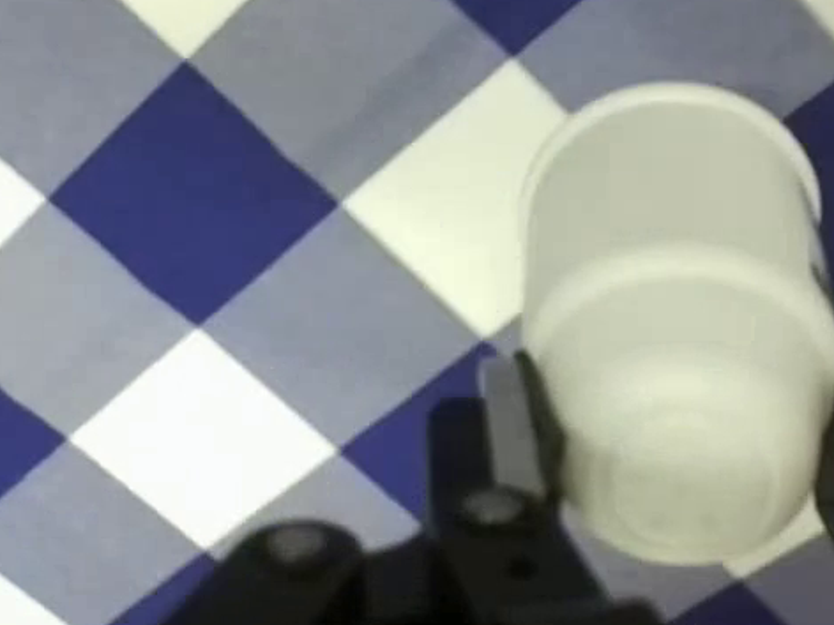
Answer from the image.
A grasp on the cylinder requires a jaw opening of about 0.037 metres.
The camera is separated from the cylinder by 0.169 metres.
